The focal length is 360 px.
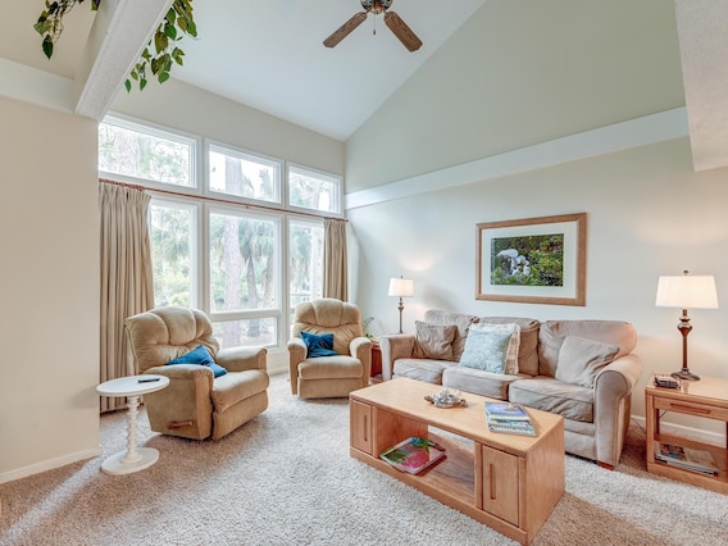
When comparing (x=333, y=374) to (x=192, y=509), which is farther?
(x=333, y=374)

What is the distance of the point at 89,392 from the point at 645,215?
476 centimetres

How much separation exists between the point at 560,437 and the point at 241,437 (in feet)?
7.62

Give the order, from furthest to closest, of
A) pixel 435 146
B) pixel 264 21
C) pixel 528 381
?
pixel 435 146
pixel 264 21
pixel 528 381

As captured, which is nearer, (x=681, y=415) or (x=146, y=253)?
(x=681, y=415)

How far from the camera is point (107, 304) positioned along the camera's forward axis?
3.42 m

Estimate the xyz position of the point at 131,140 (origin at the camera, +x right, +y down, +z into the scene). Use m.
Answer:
(-2.46, -1.40, 3.77)

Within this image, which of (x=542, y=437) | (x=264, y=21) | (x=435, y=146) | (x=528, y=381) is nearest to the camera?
(x=542, y=437)

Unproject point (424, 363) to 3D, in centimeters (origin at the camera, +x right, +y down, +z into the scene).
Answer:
(62, 93, 374)

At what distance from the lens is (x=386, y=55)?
4.43 m

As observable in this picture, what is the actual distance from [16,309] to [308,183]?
3.80m

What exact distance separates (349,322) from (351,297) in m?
1.20

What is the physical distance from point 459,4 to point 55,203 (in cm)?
434

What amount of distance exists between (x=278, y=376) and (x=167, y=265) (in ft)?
6.38

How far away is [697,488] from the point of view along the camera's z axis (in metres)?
2.30

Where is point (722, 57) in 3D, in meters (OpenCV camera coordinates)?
(1.53, -0.93, 1.59)

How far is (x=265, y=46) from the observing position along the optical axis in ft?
12.8

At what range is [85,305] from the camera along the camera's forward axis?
258 cm

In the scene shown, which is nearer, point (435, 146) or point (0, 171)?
point (0, 171)

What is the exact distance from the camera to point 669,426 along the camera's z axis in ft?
10.4

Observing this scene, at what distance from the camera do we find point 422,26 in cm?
416

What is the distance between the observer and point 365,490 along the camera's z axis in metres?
2.24

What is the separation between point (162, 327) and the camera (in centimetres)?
315
